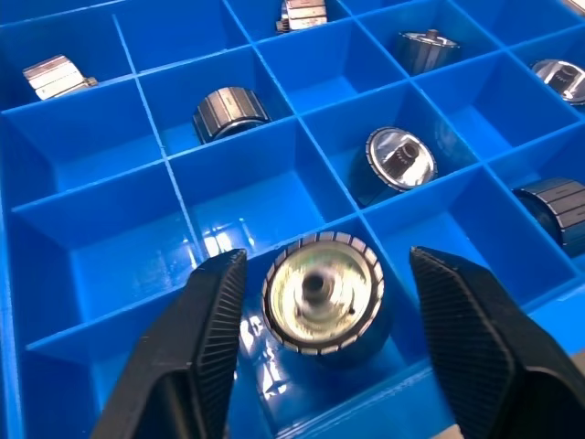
**From where this photo was taken, how far away is point x=503, y=400? Measure in centimeters.**
Roughly 6.2 cm.

**Which is the closer of the two, the roller seen at x=321, y=290 or point x=196, y=14?**
The roller seen at x=321, y=290.

**Is it the case that point x=511, y=15 lies farther from the camera than point x=568, y=137? Answer yes or no.**
Yes.

**What is the distance between the camera and point x=235, y=144? Measure in centimeters.**
Roughly 15.0 cm.

**In terms of distance from the camera, by what margin does point x=88, y=24 exceed point x=226, y=150? Measure in centimeters.**
Roughly 2.6 cm.

**If you measured straight from point x=88, y=24 to the roller seen at x=321, y=290 with a ruler, what would you get? Measure in centimeters.**
Roughly 17.5 cm.

**Report the point-to-point distance between point x=226, y=150 and point x=511, y=15. Measure in centimeters.**
Roughly 18.6 cm.

